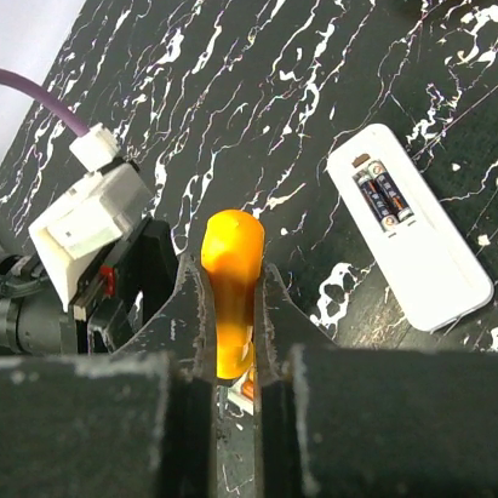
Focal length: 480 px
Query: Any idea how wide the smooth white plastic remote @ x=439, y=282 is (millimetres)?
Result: 47 mm
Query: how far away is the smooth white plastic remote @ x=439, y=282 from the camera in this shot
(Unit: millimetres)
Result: 261 mm
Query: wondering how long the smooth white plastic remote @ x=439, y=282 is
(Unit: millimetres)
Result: 130 mm
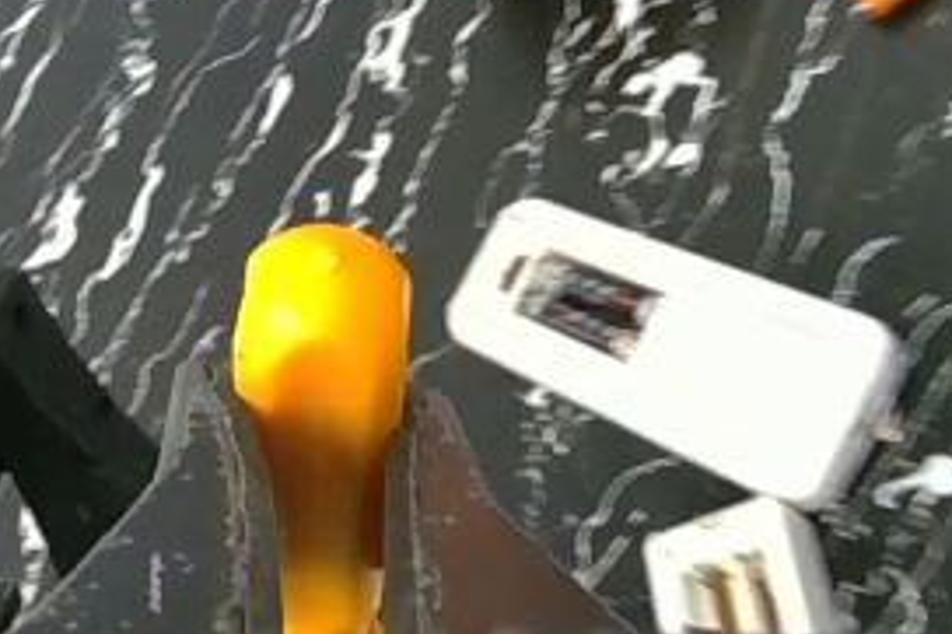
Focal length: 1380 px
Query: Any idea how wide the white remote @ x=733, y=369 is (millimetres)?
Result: 48 mm
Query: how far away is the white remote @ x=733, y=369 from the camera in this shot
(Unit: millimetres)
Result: 336 mm
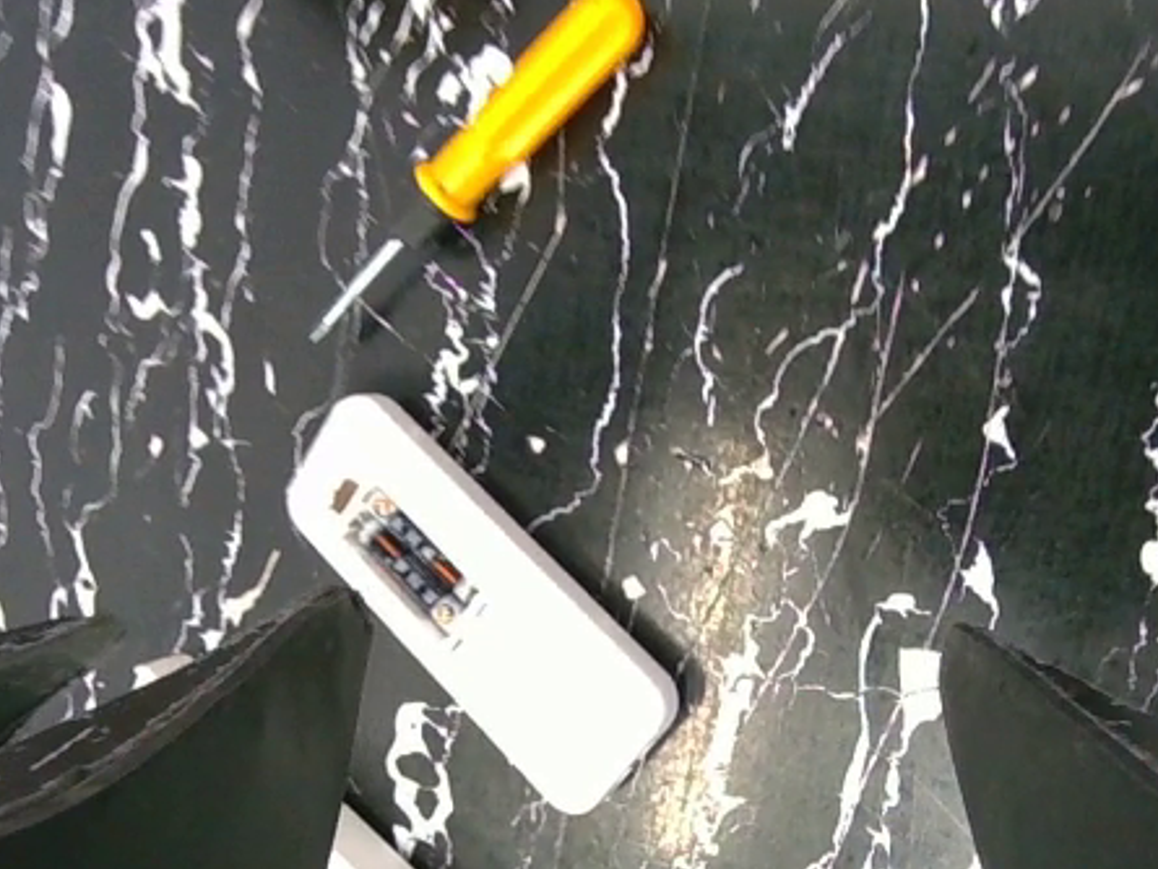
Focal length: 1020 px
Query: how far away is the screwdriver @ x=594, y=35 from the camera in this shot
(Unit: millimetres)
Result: 250 mm
